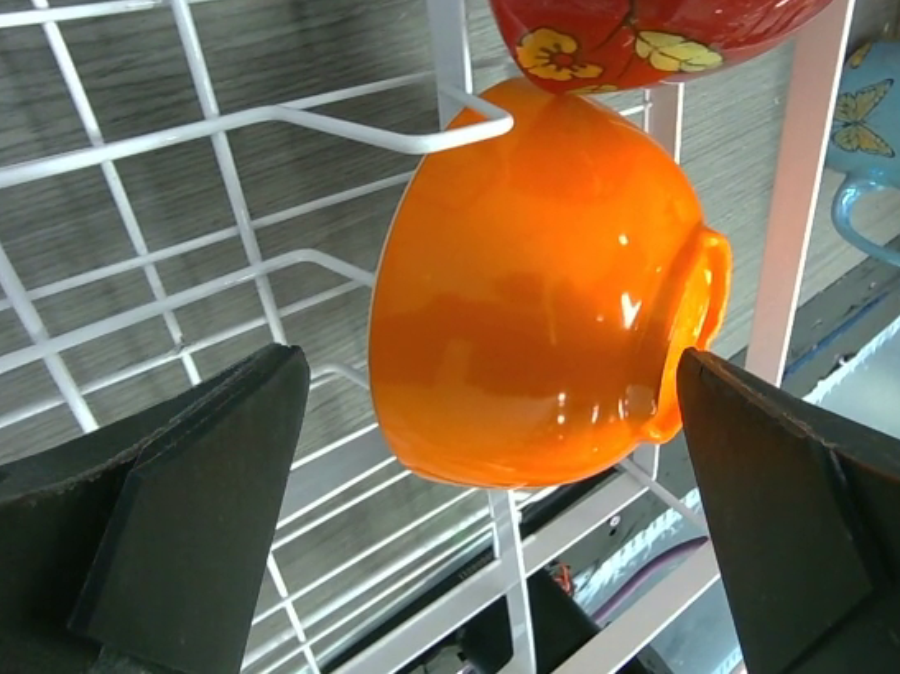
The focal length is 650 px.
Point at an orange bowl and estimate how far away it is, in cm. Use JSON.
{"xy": [553, 267], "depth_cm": 13.5}
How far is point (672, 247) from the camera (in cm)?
14.5
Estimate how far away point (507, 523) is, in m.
0.240
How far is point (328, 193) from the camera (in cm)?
21.6
